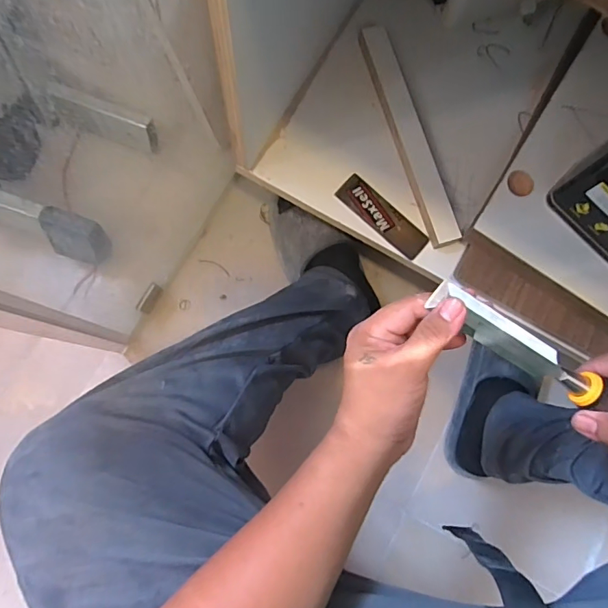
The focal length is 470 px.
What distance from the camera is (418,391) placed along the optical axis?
30.8cm

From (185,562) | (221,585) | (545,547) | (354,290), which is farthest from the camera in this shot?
(545,547)

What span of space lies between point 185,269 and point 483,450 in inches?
19.80

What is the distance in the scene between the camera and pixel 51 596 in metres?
0.338

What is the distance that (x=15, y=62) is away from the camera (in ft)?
2.135

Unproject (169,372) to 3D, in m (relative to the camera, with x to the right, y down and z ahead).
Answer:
(-0.127, 0.065, 0.458)

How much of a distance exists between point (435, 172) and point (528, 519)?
1.773ft

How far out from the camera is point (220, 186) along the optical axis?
752 millimetres

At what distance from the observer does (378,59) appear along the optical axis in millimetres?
634

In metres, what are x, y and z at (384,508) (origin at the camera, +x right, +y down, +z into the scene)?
(0.120, 0.304, 0.688)

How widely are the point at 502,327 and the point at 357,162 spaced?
380 millimetres

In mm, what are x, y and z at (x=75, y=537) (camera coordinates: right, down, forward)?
(-160, 164, 340)

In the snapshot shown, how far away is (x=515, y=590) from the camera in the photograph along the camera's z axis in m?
0.349

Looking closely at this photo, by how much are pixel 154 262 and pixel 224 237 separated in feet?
0.363

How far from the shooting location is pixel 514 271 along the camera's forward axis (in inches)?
23.01

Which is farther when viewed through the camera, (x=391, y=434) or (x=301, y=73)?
(x=301, y=73)

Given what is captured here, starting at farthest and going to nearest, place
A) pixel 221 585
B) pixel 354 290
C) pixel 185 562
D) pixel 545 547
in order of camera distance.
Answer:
pixel 545 547 → pixel 354 290 → pixel 185 562 → pixel 221 585

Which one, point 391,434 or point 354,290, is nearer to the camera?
point 391,434

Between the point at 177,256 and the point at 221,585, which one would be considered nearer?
the point at 221,585

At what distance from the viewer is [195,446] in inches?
16.62

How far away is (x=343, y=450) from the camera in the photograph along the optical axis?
31.5cm

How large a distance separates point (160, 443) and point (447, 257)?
1.371ft

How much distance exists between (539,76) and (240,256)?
512mm
